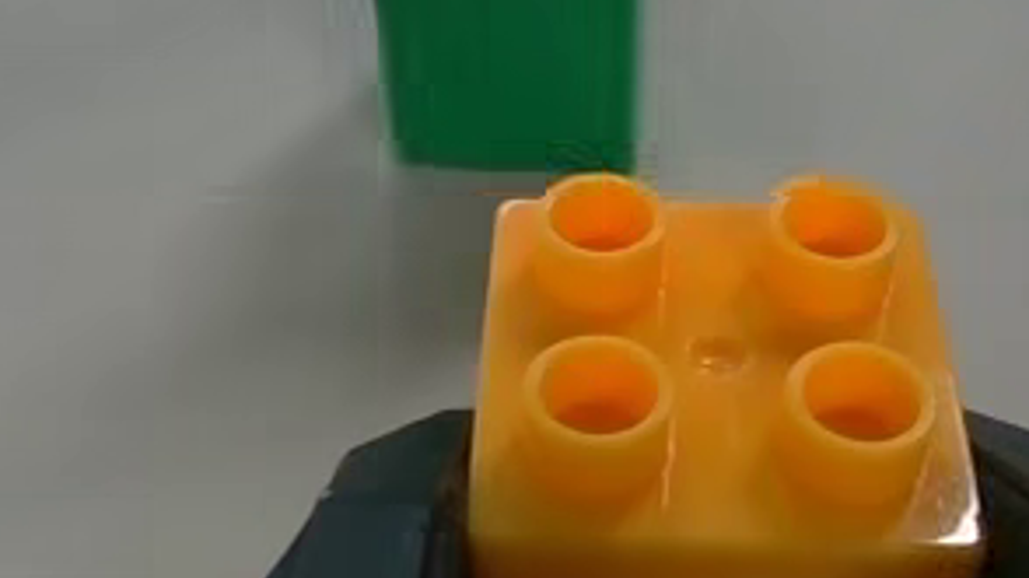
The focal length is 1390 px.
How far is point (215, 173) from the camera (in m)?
0.176
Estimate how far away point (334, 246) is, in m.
0.167
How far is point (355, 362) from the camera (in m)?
0.155
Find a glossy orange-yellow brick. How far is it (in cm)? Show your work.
Pixel: (705, 488)
Edge pixels: (470, 498), (974, 505)
Size in pixels = √((974 − 470)² + (505 − 498)²) = 504 px
Actual size ≈ 3.1 cm
Depth = focal length × actual size / size in pixels = 1390 × 3.1 / 504 = 8.5 cm
